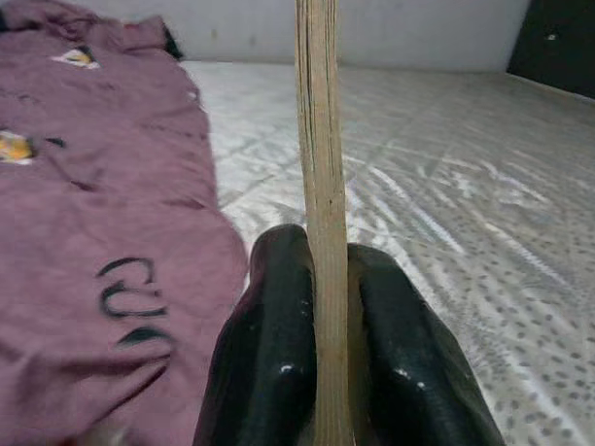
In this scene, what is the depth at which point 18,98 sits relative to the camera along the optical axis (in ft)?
2.182

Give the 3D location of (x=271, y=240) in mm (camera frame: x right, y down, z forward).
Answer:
(-6, 4, 86)

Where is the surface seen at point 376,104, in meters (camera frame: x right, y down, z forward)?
(0.194, -0.291, 0.968)

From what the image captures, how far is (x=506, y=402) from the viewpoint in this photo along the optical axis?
0.909ft

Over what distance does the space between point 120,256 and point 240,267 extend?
0.103m

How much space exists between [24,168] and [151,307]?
12.37 inches

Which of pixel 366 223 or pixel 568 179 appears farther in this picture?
pixel 568 179

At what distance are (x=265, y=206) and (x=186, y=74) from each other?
1.854 ft

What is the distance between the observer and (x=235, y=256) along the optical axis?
0.337m

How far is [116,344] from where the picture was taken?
0.799ft

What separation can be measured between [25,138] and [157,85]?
325 mm

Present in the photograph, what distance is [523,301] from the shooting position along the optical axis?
0.375m

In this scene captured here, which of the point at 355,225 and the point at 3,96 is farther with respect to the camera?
the point at 3,96

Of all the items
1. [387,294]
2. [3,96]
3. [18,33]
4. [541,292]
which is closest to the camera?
[387,294]

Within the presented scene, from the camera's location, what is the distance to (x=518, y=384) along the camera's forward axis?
11.51 inches

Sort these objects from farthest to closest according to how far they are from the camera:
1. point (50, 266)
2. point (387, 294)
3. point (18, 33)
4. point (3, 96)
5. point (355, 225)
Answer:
1. point (18, 33)
2. point (3, 96)
3. point (355, 225)
4. point (50, 266)
5. point (387, 294)

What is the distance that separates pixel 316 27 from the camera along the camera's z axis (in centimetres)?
8.8

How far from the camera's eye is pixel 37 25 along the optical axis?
3.209 feet

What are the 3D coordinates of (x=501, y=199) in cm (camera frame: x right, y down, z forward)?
(29.4, -3.4, 56.7)

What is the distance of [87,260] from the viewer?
1.056 ft

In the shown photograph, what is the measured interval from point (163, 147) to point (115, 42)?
0.651 metres

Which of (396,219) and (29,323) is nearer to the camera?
(29,323)

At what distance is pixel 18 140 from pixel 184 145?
21.6 centimetres
